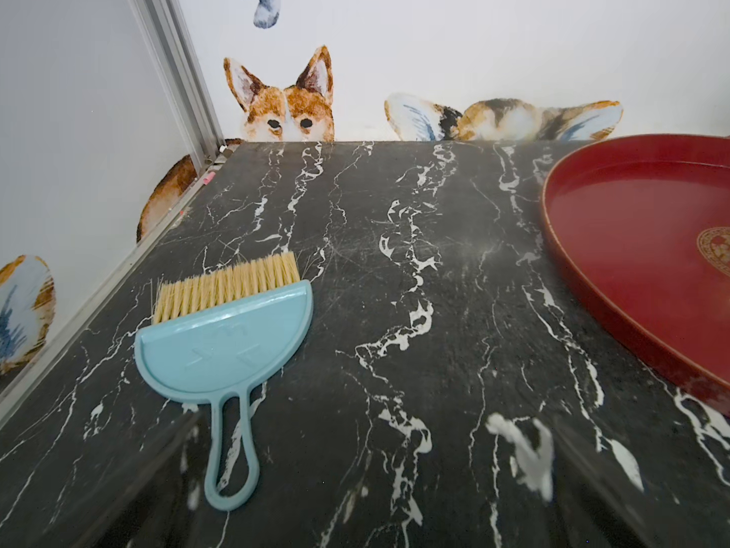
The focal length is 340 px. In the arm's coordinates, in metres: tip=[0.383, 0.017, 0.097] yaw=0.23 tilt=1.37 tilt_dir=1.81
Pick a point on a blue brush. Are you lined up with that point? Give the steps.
Blue brush: at (227, 335)
Going straight down, the gripper lands at: (381, 526)
Error right in the picture ≈ -0.097 m
Error up in the picture ≈ 0.094 m
Picture right, in the arm's axes = (cos(yaw), sin(yaw)) = (cos(0.23), sin(0.23)) = (0.974, 0.228)
Picture up, in the arm's axes = (-sin(yaw), cos(yaw)) = (-0.228, 0.974)
Move = error right × picture right + error up × picture up = -0.097 × (0.974, 0.228) + 0.094 × (-0.228, 0.974) = (-0.116, 0.069) m
Target = tip + move = (0.383, 0.017) + (-0.116, 0.069) = (0.267, 0.086) m
Length of the move = √((-0.116)² + 0.069²) = 0.135 m
Lined up (within 0.02 m)? 0.135 ≥ 0.02, so no
